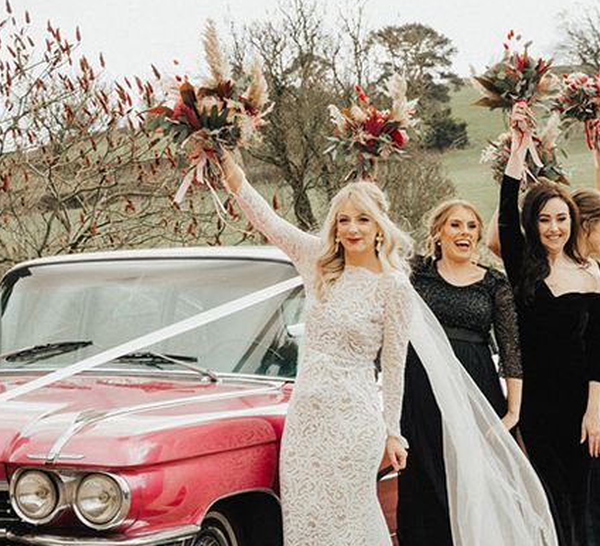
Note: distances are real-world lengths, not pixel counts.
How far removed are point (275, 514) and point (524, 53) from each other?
290cm

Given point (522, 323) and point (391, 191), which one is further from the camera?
point (391, 191)

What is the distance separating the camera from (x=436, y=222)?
6.56 m

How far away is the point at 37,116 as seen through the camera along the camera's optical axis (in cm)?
1285

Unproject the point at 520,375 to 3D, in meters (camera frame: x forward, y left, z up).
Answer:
(6.56, -1.07, -0.50)

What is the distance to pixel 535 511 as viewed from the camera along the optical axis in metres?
6.36

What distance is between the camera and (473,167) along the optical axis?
179 ft

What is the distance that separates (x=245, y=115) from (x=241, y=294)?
0.85 metres

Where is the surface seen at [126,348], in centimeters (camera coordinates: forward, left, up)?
(604, 79, -35)

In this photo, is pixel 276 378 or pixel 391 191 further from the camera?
pixel 391 191

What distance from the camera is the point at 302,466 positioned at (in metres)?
5.50

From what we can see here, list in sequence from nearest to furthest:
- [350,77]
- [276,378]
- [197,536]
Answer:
[197,536], [276,378], [350,77]

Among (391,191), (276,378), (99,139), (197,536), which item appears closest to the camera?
(197,536)

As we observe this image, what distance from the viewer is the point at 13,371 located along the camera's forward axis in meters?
6.19

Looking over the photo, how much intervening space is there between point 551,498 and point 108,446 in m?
2.82

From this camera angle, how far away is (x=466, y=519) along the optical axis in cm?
614

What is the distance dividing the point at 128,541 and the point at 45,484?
0.35m

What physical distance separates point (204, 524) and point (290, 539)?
1.70 feet

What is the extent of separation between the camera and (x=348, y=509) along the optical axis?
555 centimetres

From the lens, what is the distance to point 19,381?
19.2 ft

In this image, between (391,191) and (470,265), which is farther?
(391,191)

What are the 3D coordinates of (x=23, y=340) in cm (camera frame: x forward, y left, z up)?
(645, 135, -33)

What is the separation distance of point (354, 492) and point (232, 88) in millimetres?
1906
